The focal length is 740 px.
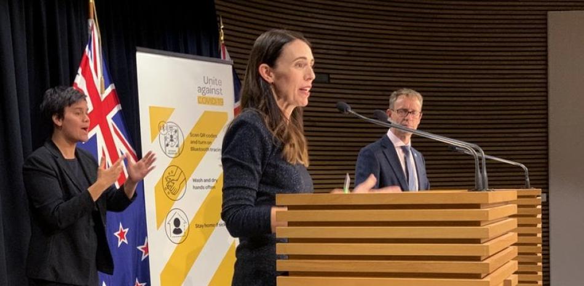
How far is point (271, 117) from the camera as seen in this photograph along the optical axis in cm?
192

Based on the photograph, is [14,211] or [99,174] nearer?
[99,174]

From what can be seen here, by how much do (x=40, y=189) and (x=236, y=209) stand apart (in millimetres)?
1918

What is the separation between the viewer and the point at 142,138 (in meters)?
4.69

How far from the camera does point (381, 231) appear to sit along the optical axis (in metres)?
1.67

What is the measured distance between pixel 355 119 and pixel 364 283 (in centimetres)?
620

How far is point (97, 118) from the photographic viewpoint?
447 cm

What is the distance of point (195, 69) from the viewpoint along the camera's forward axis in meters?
5.14

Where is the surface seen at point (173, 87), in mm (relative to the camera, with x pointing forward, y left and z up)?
(4957, 788, 368)

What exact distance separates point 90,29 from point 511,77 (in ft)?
17.0

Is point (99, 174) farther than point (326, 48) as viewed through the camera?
No

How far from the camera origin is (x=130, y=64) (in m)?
5.30

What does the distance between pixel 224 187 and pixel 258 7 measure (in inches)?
209

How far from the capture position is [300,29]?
7.34 metres

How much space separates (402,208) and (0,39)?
3138mm

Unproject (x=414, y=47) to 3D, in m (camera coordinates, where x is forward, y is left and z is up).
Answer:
(8.09, -1.33, 1.04)

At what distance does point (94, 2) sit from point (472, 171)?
4.83 m

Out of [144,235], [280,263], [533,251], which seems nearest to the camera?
[280,263]

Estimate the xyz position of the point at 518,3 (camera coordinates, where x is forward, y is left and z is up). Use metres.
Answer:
(8.23, -2.50, 1.53)

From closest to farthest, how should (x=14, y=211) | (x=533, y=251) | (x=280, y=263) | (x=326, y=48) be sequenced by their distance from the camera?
(x=280, y=263)
(x=533, y=251)
(x=14, y=211)
(x=326, y=48)

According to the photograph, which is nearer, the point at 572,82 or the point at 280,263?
the point at 280,263

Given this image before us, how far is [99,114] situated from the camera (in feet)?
14.8

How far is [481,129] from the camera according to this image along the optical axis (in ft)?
26.9
